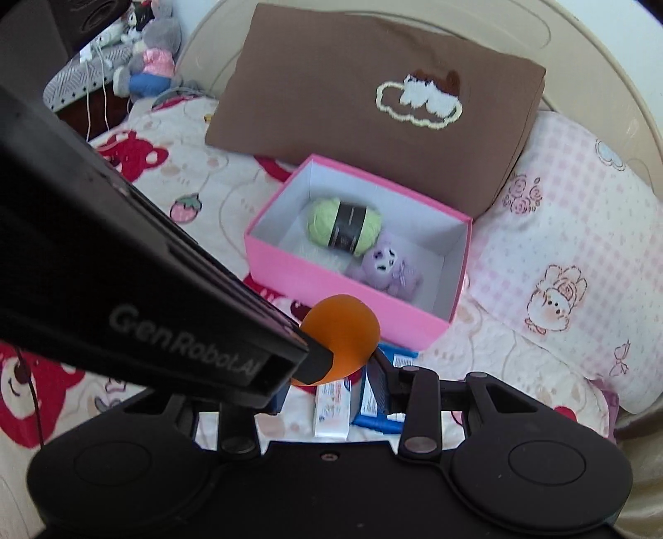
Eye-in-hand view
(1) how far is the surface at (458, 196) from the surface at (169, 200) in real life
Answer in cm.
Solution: They're about 54 cm apart.
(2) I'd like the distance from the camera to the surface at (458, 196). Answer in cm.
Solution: Looks like 49 cm.
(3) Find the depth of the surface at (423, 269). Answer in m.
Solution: Somewhere near 0.51 m.
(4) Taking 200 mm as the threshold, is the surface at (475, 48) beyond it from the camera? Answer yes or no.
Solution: Yes.
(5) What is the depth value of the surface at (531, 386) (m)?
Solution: Around 0.41 m.
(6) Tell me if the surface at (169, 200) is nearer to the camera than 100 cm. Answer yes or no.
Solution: Yes.
